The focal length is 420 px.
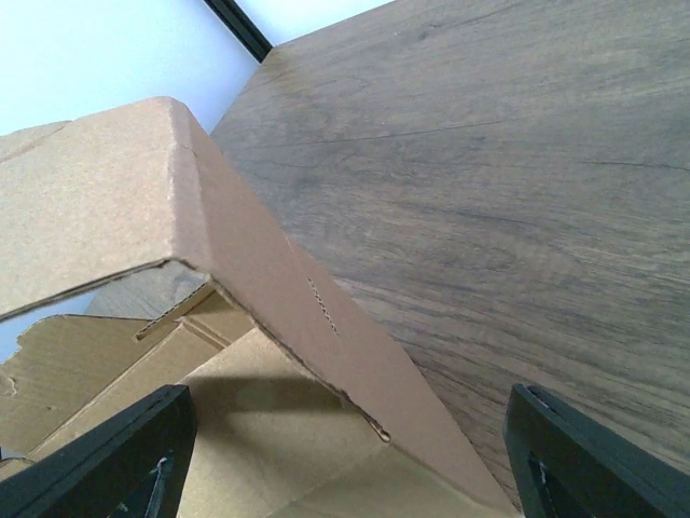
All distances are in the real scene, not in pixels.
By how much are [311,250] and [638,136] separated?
9.04 inches

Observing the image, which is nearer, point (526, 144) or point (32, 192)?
point (32, 192)

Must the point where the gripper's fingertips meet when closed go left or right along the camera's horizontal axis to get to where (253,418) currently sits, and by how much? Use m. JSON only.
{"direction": "left", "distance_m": 0.022}

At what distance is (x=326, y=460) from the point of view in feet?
0.31

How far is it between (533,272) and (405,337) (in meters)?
0.08

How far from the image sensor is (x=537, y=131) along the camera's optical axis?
0.876ft

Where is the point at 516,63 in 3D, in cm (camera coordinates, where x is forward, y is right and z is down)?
(31.4, 13.1, -14.7)

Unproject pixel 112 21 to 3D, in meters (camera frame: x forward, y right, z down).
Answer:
(0.624, -0.345, -0.356)

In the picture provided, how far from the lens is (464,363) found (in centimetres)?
21.5

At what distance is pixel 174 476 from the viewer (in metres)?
0.09

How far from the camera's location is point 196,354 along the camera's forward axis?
0.582ft

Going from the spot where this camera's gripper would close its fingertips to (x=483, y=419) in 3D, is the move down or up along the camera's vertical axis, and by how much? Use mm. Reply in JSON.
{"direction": "down", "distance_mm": 40}

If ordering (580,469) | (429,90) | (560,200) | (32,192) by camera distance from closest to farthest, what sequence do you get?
(580,469) < (32,192) < (560,200) < (429,90)

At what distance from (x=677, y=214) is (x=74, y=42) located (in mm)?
735

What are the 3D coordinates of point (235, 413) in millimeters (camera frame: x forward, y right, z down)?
(96, -25, 36)

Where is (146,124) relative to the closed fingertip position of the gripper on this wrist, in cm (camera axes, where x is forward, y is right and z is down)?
(1.9, -5.6, -7.1)

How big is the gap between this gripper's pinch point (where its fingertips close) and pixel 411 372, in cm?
10.9

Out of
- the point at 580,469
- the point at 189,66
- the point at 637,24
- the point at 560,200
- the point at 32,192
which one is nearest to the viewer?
the point at 580,469

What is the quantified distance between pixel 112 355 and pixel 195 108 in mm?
651

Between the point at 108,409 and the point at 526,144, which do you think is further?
the point at 526,144

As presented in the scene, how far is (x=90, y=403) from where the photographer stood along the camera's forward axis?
181mm

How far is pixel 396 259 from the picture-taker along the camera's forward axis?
0.28 metres

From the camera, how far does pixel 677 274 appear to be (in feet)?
0.58

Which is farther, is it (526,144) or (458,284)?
(526,144)

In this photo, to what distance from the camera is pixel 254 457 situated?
98 millimetres

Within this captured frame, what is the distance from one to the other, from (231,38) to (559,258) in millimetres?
732

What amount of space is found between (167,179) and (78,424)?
159 millimetres
